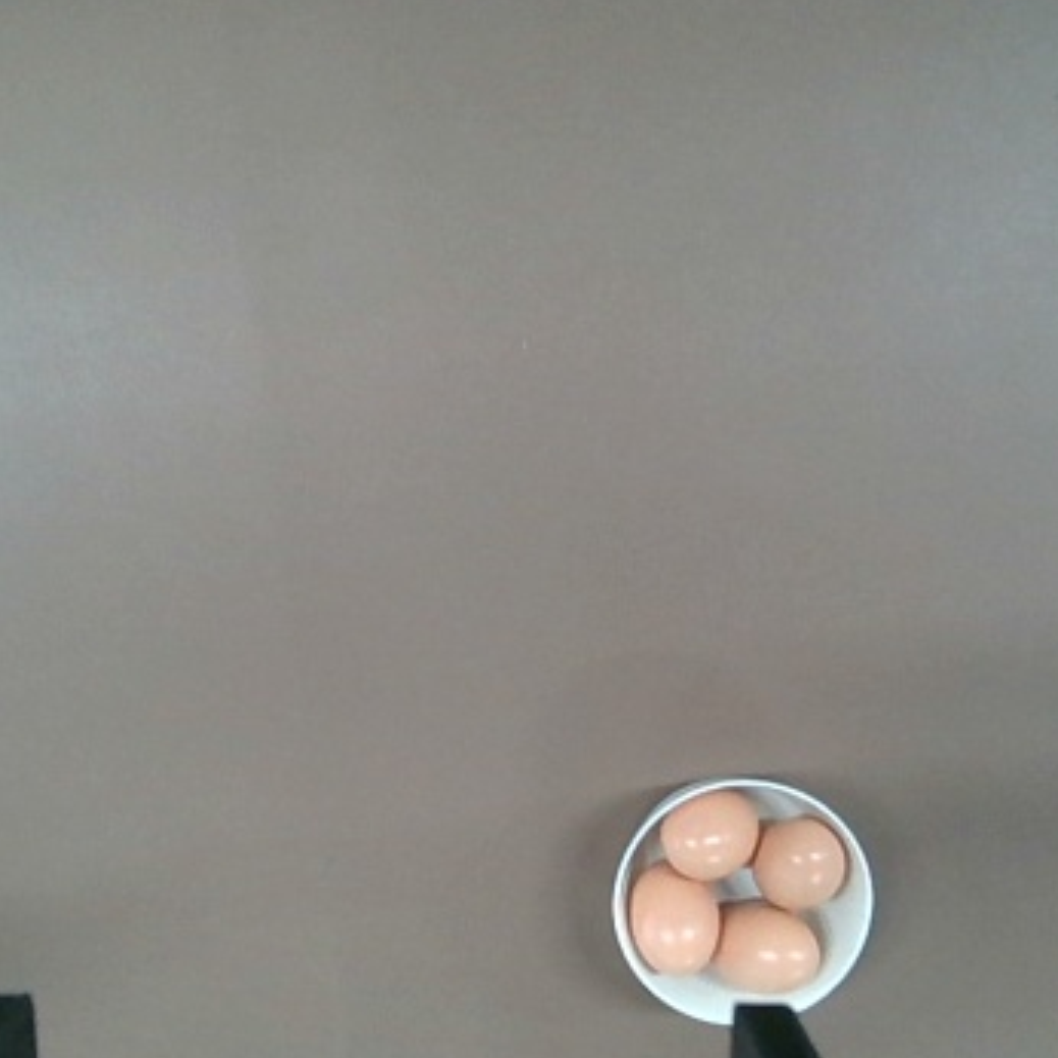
1. Taking the brown egg at x=671, y=912 as reference, does the bowl at x=842, y=921 lie to the right or left of it in the picture?
right
2. which way must the topmost egg at x=713, y=830 travel sideways to end up centred in the photo?
left
3. Does the brown egg at x=671, y=912 measure less than 1.6 centimetres in width?
no
4. Compared with 10 centimetres, is the topmost egg at x=713, y=830 narrower?
yes
